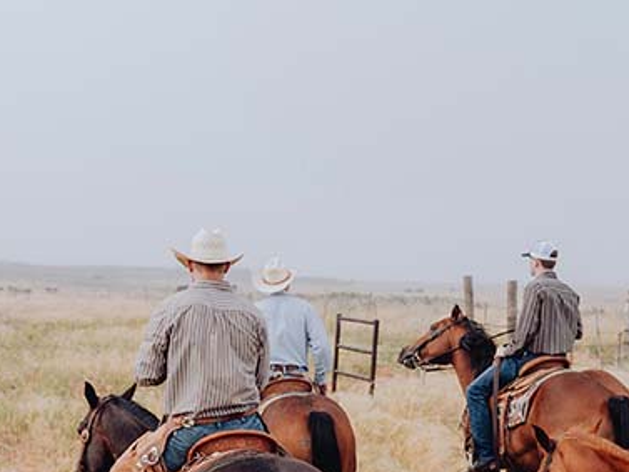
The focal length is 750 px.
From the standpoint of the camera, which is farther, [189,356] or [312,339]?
[312,339]

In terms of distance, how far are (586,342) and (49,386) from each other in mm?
23489

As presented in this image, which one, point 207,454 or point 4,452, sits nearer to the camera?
point 207,454

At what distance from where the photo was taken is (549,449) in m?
4.99

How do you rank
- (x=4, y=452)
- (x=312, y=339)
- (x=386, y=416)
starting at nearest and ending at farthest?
(x=312, y=339), (x=4, y=452), (x=386, y=416)

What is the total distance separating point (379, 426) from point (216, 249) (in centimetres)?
740

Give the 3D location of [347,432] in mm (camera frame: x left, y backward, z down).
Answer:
(-267, -6060, 1606)

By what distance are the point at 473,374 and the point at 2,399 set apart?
8919mm

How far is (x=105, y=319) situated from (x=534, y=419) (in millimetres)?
34944

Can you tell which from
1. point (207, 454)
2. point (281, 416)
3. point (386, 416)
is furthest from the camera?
point (386, 416)

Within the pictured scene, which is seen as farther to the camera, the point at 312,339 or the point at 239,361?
the point at 312,339

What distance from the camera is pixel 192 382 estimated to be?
4185 millimetres

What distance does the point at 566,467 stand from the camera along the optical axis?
4670mm

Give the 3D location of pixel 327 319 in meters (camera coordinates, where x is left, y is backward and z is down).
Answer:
(-0.68, -43.07, 4.84)

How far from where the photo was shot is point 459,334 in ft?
28.3

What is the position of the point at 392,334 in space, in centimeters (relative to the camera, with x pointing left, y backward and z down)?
(-344, -3456, 454)

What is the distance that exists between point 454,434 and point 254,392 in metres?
8.24

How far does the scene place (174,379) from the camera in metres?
4.23

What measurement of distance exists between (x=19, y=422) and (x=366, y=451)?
557 centimetres

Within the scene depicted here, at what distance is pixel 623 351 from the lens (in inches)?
965

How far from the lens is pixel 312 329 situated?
759 centimetres

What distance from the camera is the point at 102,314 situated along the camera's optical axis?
148 feet

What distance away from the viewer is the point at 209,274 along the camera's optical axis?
4.67 meters
